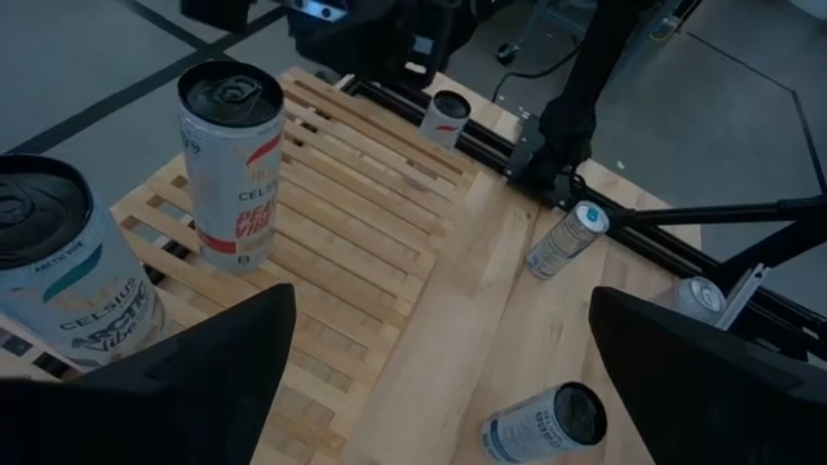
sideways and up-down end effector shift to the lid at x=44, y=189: left by 0.162 metres, then up by 0.016 metres
